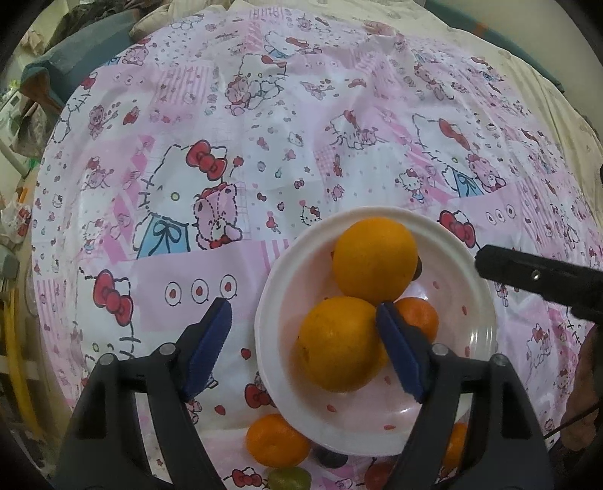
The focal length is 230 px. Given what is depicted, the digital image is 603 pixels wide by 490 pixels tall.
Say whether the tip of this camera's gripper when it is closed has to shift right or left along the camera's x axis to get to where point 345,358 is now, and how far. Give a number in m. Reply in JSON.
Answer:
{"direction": "right", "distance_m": 0.023}

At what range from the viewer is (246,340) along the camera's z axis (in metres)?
0.151

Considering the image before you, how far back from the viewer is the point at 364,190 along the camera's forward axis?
0.212m

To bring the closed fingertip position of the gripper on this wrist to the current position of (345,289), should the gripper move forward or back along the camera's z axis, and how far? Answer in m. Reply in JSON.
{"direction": "forward", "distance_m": 0.023}

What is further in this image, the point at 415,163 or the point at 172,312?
the point at 415,163

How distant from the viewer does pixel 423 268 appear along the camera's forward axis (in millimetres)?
186

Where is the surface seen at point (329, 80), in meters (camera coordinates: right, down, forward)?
(0.040, -0.241, 0.284)

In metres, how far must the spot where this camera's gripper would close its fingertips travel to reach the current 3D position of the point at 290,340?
0.042

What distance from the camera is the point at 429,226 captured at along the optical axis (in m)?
0.184

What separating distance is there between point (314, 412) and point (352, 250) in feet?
0.375

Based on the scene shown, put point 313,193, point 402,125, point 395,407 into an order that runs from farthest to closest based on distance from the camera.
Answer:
point 402,125, point 313,193, point 395,407

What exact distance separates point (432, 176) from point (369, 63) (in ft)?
0.803

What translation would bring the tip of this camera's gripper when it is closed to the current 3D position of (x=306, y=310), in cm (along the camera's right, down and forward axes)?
(0.3, 1.5, 3.7)

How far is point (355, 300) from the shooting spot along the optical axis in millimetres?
131

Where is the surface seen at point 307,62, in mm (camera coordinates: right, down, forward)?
(8, -288, 292)

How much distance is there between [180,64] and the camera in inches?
10.33

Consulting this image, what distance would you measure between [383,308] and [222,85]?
1.134 feet

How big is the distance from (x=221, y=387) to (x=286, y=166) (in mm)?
192

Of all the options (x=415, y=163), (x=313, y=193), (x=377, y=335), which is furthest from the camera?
(x=415, y=163)

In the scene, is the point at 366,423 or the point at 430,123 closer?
the point at 366,423

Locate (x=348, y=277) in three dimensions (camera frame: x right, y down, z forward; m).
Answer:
(0.030, 0.023, 0.149)

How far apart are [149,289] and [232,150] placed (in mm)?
150

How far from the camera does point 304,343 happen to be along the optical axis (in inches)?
5.18

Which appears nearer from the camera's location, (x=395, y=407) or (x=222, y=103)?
(x=395, y=407)

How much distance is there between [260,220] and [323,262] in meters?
0.061

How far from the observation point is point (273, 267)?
16.0cm

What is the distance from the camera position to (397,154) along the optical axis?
0.753ft
